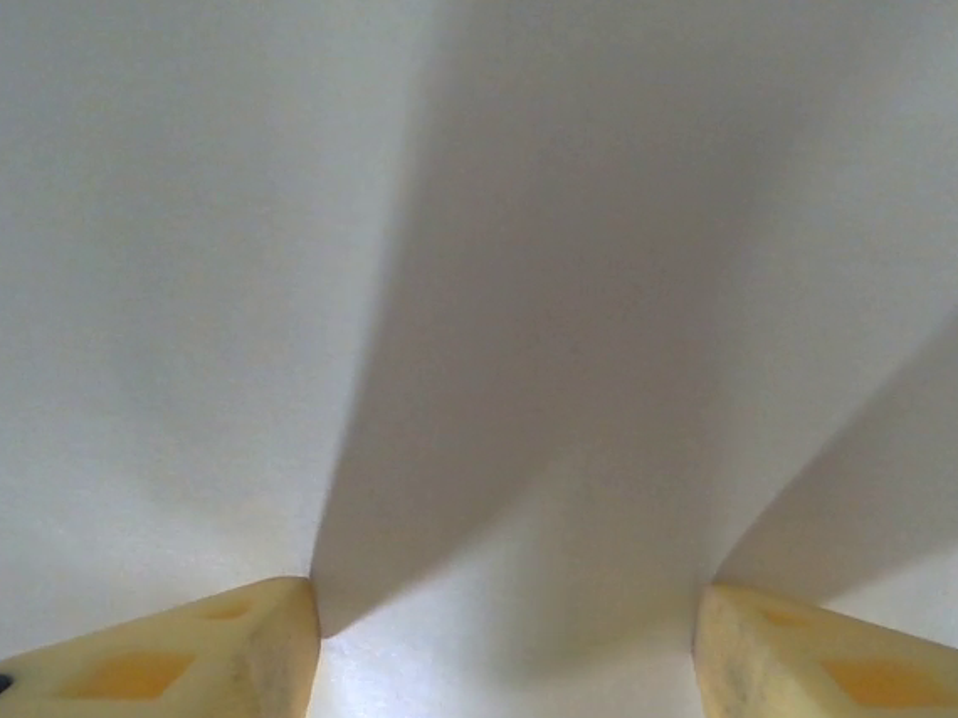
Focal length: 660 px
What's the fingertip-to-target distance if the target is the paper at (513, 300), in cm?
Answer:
roughly 4.5 cm
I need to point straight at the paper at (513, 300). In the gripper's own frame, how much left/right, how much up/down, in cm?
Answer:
right: 0.1 cm, then up: 4.5 cm
